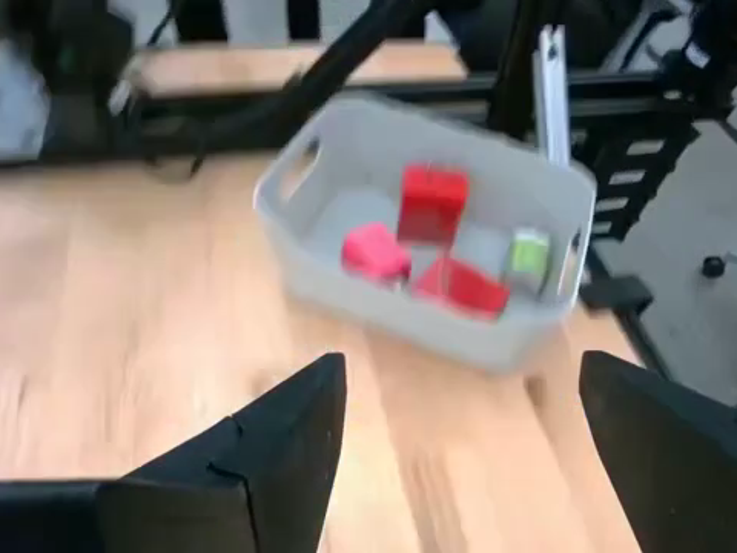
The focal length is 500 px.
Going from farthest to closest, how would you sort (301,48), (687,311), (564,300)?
(687,311) > (301,48) > (564,300)

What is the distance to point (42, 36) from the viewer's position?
1.117ft

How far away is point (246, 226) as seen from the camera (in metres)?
0.39

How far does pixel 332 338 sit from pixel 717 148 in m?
2.13

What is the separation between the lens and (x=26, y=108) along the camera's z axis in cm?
42.3

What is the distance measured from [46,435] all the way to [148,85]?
1.110 ft

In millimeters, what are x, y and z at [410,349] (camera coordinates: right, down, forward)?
(28, 48, 327)

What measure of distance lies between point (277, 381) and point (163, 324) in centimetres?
8.5

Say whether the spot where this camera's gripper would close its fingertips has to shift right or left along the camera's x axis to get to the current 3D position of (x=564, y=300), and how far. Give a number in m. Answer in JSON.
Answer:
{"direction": "right", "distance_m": 0.086}

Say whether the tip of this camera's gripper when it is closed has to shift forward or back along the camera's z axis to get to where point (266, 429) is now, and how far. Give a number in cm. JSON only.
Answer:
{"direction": "back", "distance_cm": 3.6}

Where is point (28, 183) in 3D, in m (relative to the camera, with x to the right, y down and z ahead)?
(-0.258, -0.071, 0.404)

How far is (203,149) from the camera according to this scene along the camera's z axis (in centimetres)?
42.5

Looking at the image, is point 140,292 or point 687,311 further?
point 687,311

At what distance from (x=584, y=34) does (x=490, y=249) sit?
1.05 meters

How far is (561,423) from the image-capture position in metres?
0.30

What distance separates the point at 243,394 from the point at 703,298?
1.52 m

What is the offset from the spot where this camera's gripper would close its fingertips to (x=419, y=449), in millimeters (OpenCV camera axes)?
(10, 80, 178)

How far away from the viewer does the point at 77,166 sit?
41.8cm

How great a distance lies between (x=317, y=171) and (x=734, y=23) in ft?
1.44

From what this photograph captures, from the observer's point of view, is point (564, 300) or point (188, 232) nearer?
point (564, 300)

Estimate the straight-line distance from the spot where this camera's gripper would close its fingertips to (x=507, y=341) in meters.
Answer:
0.18

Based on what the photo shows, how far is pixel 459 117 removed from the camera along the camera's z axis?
18.75 inches

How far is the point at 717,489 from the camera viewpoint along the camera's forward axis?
60 mm

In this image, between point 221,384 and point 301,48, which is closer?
point 221,384

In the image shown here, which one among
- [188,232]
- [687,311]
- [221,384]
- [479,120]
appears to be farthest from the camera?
[687,311]

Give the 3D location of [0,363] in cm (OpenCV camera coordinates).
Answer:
(-21.5, 5.1, 31.1)

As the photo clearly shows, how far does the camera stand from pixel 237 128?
41.9cm
